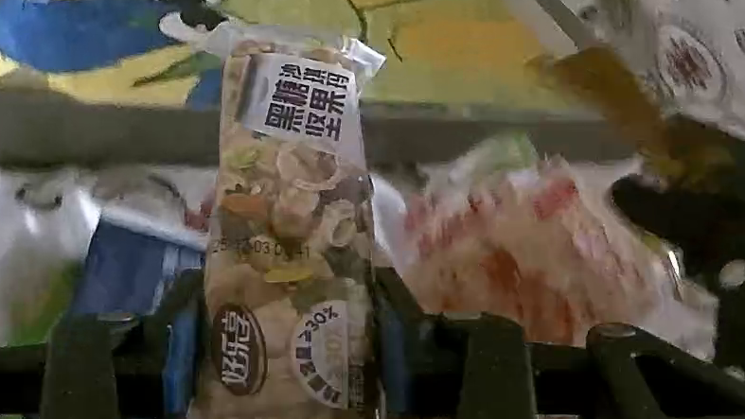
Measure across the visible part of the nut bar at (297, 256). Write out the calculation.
Real span ≈ 3.2 cm
Endpoints: (206, 255), (371, 258)
Apparent span = √((371 − 206)² + (258 − 255)²) = 165 px
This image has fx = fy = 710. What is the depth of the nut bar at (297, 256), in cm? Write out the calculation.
Distance = focal length × real span / apparent span = 710 × 3.2 / 165 = 13.8 cm
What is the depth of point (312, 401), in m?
0.12
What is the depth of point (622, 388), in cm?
7.4
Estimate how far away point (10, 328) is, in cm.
21.8
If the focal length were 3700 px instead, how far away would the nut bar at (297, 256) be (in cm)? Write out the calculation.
Distance = focal length × real span / apparent span = 3700 × 3.2 / 165 = 71.8 cm
